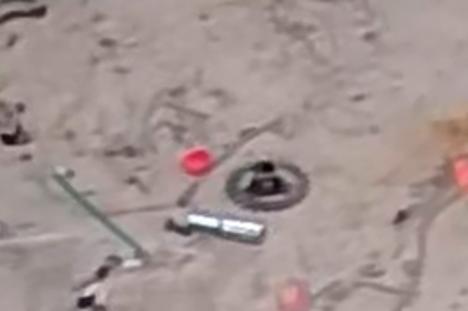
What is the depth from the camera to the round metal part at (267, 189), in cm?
142.9
